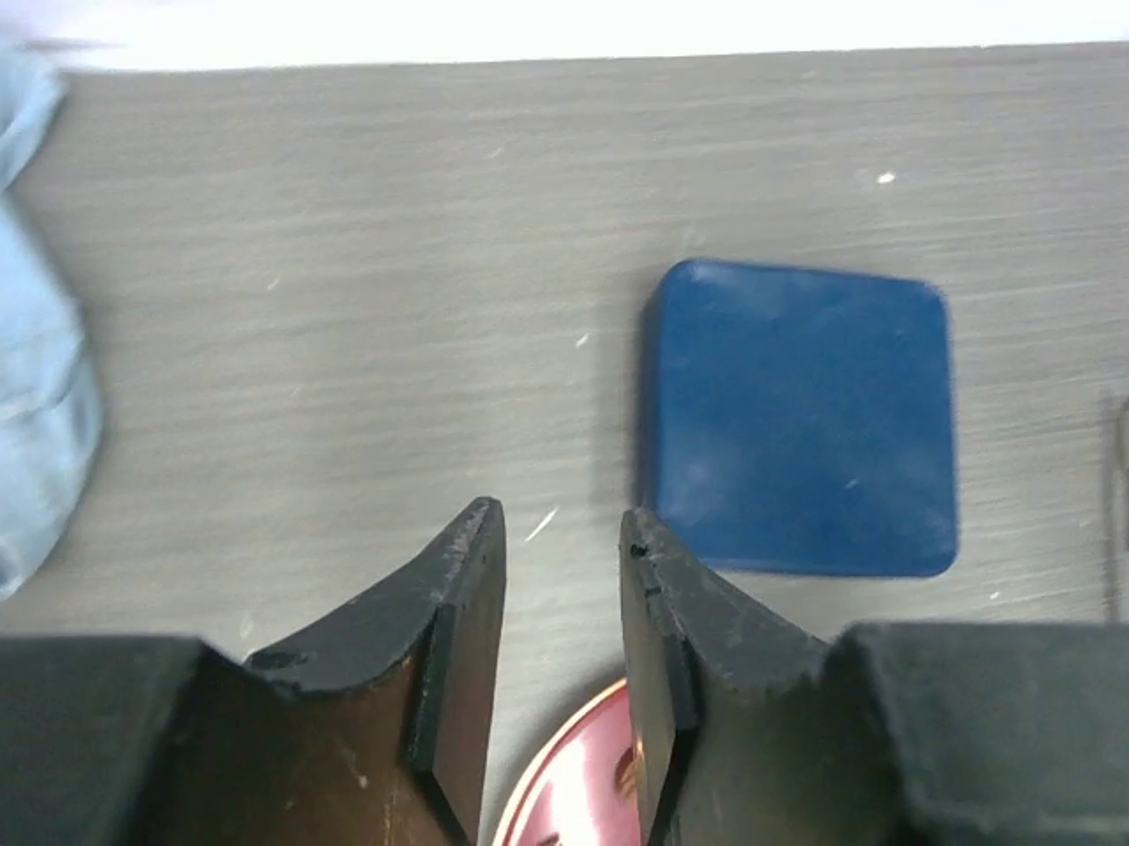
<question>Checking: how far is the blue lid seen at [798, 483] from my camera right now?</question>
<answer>I'd say 44.3 cm.</answer>
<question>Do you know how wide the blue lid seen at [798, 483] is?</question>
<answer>Approximately 18.8 cm.</answer>
